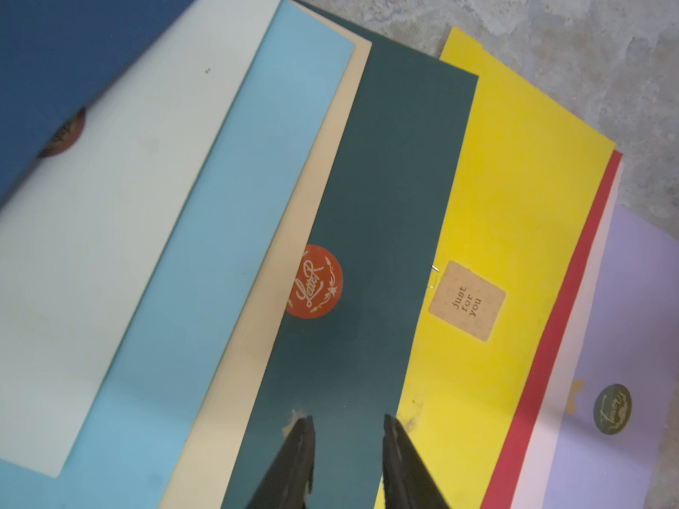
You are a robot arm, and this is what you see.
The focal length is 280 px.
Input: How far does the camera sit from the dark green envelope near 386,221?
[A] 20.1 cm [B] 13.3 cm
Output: B
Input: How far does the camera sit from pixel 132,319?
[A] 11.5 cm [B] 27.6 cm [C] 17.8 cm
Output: A
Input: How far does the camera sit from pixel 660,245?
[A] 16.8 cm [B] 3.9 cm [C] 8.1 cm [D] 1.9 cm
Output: A
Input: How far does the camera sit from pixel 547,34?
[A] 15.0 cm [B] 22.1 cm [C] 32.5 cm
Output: A
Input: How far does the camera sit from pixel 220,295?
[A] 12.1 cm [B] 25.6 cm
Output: A
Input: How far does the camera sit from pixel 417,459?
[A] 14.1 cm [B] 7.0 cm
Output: B
